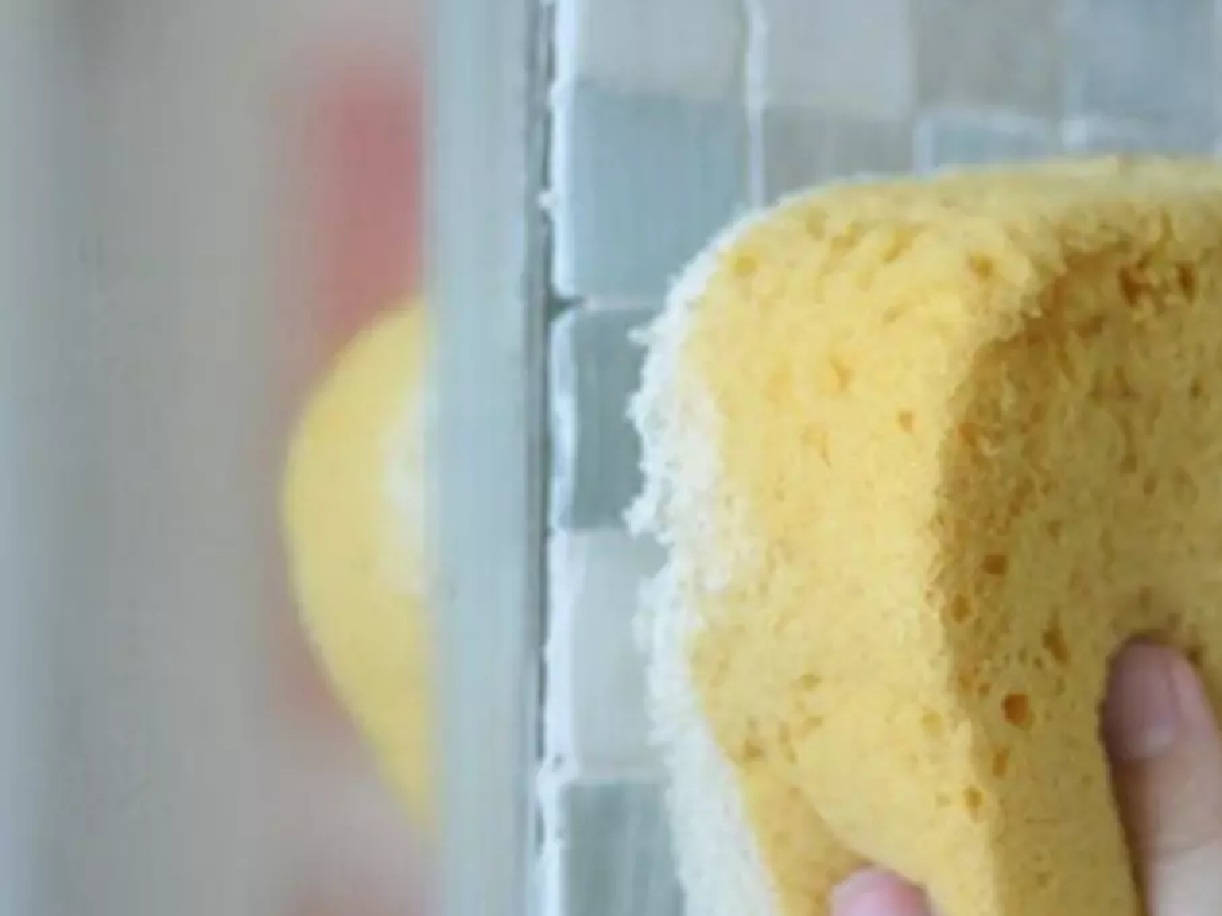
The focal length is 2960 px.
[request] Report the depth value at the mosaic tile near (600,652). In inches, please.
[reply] 12 in
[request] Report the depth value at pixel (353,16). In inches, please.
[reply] 12 in
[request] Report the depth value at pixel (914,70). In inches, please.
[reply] 13 in
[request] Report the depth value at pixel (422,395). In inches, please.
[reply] 12 in
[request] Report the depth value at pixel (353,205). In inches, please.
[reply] 12 in
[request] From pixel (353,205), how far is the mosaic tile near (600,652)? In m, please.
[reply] 0.05 m
